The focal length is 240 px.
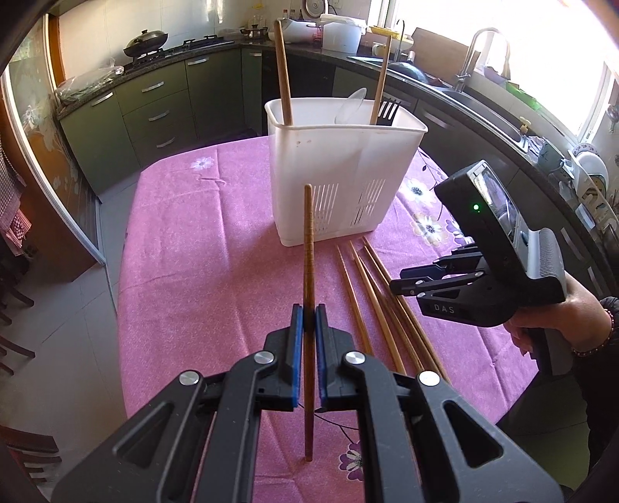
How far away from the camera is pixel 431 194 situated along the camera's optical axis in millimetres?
374

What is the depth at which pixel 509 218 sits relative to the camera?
119 mm

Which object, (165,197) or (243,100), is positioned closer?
(165,197)

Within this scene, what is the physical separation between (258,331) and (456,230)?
0.33 m

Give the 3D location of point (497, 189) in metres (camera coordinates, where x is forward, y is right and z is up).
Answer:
(0.132, 0.144, 0.049)

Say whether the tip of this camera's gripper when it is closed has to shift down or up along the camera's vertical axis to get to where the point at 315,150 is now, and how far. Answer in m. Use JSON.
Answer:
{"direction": "up", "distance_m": 0.115}

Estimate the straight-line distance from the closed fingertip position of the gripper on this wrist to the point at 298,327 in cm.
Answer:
3.1

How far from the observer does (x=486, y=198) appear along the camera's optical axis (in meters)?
0.12

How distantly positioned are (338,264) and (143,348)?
244 millimetres

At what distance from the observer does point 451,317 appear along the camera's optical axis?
153mm

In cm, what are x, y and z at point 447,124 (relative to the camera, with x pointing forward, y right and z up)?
(58.6, 45.1, 41.4)

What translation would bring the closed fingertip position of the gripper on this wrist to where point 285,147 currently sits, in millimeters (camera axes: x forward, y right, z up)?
(35, -16, 114)

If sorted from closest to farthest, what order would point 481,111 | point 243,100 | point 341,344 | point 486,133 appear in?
point 341,344 < point 486,133 < point 481,111 < point 243,100

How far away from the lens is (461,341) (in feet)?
0.75

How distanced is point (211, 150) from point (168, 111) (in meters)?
1.29

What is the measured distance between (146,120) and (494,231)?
172.7 cm

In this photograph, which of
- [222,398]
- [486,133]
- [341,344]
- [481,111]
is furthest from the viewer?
[481,111]

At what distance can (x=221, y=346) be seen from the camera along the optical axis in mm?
212

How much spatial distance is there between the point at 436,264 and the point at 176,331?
0.934 feet

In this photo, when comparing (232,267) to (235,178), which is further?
(235,178)

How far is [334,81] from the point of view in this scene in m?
0.83

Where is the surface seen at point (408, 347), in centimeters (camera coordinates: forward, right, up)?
(22.3, 10.7, -10.0)

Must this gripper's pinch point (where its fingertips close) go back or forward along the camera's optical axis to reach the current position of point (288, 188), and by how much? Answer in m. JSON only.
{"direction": "forward", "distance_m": 0.072}

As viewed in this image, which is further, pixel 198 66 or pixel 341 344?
pixel 198 66

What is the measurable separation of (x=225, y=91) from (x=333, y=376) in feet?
5.98

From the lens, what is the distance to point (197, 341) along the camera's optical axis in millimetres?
212

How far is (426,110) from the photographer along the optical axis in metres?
0.61
